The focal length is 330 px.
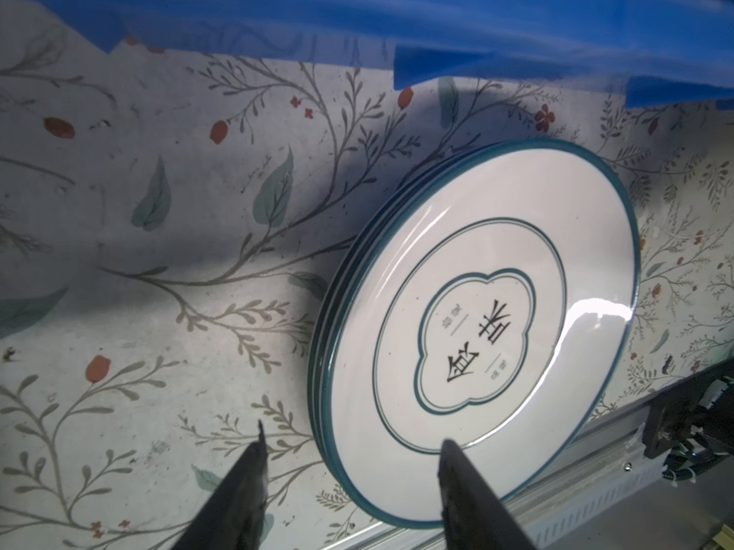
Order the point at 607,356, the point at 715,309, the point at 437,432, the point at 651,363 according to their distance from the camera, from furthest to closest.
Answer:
the point at 715,309 → the point at 651,363 → the point at 607,356 → the point at 437,432

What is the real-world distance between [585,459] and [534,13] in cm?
38.3

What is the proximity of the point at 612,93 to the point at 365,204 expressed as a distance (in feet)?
0.563

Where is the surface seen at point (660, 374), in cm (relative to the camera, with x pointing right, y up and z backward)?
(28.3, -9.0, -34.3)

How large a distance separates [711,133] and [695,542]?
24.79 inches

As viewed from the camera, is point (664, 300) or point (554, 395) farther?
point (664, 300)

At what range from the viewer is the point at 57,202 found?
11.0cm

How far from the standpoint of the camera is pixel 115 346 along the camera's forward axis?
0.130 metres

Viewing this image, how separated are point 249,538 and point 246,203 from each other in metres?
0.106

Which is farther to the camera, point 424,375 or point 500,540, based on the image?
point 424,375

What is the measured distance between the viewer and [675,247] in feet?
0.951

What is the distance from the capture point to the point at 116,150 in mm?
113

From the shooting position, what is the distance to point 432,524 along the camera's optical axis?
0.191 meters

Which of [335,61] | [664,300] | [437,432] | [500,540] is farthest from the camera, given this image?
[664,300]

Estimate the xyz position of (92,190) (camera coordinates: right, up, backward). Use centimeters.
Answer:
(-9.7, 2.8, -11.3)

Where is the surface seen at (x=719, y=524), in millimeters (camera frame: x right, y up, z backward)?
(575, -382, -589)

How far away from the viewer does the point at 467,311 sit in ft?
0.597

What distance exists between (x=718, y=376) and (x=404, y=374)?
429 millimetres

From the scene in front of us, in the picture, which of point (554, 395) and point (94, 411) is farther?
point (554, 395)

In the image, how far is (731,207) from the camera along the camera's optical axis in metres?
0.309

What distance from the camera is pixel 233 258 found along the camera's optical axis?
0.141 meters

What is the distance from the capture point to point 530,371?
0.218 m

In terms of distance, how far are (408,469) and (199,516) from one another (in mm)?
143
